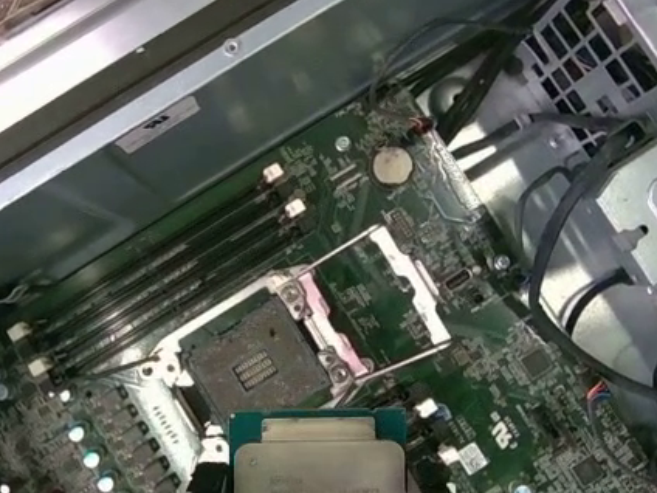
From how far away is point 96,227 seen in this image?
10.78 inches

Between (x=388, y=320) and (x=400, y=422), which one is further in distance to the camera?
(x=388, y=320)

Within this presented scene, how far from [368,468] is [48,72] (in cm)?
29.6

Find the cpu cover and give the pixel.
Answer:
(391,295)

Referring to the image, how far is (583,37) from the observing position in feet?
0.926

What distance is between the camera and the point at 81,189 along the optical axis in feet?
0.704

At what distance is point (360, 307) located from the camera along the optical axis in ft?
1.028

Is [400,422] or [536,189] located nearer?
[400,422]

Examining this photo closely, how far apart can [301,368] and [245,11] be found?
0.185m

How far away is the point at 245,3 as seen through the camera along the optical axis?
0.169 m

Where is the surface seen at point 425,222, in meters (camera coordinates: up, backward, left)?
(0.012, -0.319, -0.049)

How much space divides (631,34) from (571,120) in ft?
0.226

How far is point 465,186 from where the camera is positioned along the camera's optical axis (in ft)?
1.056

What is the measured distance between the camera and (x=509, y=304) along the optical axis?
31.8 cm

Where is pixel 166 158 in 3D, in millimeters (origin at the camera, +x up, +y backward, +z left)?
(35, -241, 65)

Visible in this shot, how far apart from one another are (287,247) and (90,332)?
0.357 ft

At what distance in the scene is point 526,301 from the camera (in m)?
0.315

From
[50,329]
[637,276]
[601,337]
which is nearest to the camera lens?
[637,276]
